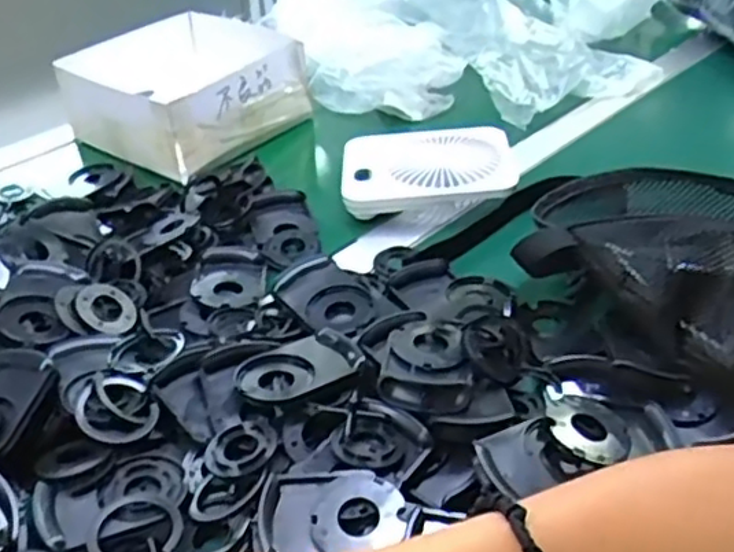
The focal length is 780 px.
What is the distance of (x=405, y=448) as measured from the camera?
482 mm

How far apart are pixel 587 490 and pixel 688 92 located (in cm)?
69.4

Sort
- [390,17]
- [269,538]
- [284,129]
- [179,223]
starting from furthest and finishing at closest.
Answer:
1. [390,17]
2. [284,129]
3. [179,223]
4. [269,538]

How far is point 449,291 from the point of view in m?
0.621

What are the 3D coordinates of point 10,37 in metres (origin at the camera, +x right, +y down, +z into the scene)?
(-0.748, -0.499, 1.632)

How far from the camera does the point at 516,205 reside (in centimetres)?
71.3

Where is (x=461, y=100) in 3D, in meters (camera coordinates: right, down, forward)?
(0.114, -0.211, 0.933)

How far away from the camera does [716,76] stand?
3.136 ft

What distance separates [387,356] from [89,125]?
51.7cm

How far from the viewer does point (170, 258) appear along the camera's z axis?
66.0 cm

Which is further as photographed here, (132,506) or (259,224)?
(259,224)

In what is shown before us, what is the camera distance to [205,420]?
19.89 inches

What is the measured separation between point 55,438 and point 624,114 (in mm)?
688

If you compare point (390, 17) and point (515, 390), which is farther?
point (390, 17)

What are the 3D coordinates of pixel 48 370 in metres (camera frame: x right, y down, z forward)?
(-0.205, 0.060, 0.507)

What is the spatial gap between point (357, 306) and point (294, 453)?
0.464ft

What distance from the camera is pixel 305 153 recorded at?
36.73 inches

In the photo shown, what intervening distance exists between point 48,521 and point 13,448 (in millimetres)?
59

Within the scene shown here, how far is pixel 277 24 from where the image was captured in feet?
3.480

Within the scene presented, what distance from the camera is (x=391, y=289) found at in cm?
62.2

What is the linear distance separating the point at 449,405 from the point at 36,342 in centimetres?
28.9

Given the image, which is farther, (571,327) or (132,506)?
(571,327)

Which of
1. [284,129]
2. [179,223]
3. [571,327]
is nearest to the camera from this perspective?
[571,327]
